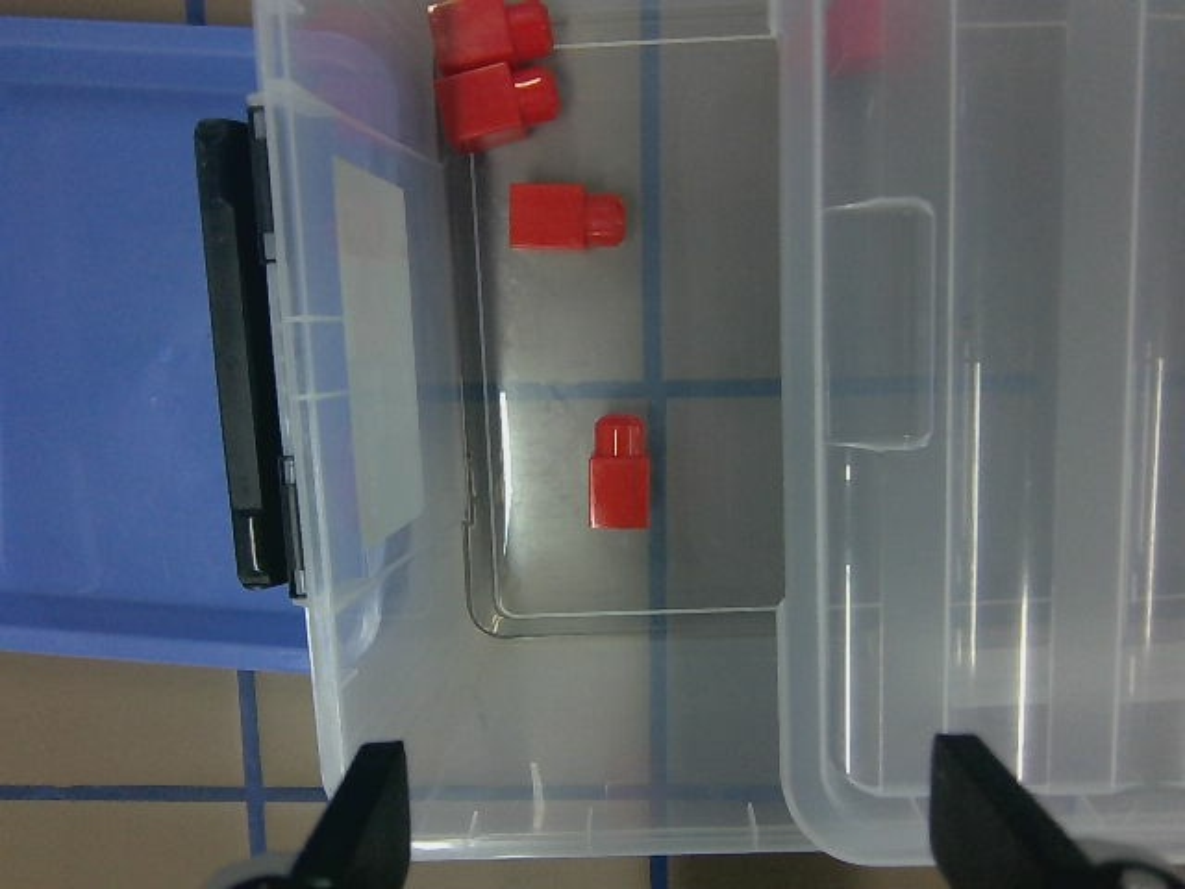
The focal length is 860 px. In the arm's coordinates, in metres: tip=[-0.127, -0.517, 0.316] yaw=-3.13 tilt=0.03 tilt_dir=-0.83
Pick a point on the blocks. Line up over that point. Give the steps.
Blocks: at (619, 471)
Where the gripper would land: (635, 509)
Offset right in the picture ≈ -0.008 m
Offset up in the picture ≈ 0.019 m
Picture right, in the arm's axes = (cos(yaw), sin(yaw)) = (cos(-3.13), sin(-3.13)) = (-1.000, -0.012)
Picture up, in the arm's axes = (-sin(yaw), cos(yaw)) = (0.012, -1.000)
Move = offset right * picture right + offset up * picture up = -0.008 * (-1.000, -0.012) + 0.019 * (0.012, -1.000) = (0.008, -0.019) m
New position = tip + move = (-0.127, -0.517) + (0.008, -0.019) = (-0.119, -0.536) m
Length of the move = sqrt(0.008^2 + (-0.019)^2) = 0.021 m
Already lined up (within 0.02 m)? 0.021 >= 0.02, so no
